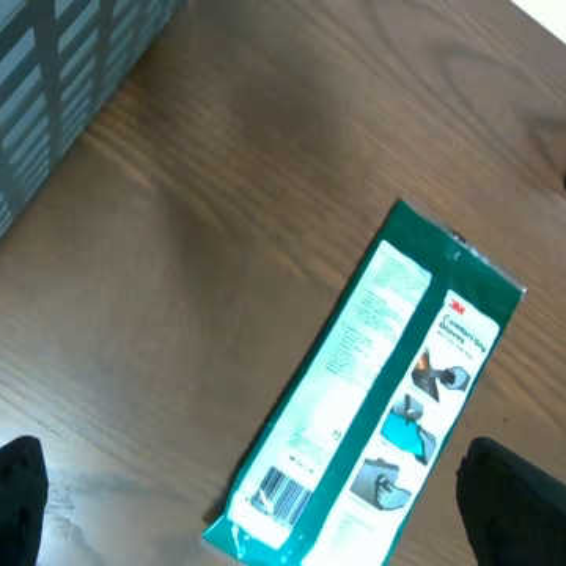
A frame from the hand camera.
Q1. how far do the fingers have to go forward to get to the green package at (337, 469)
Give it in cm.
A1. 20.5 centimetres

Q2. Relative to the hand, does the green package fall on the left or right?
A2. Right

Q3. If I want the jaws centered on the green package vertically in the wrist view, how far up or down do I go? Give it in cm.
A3. Down 21.4 centimetres

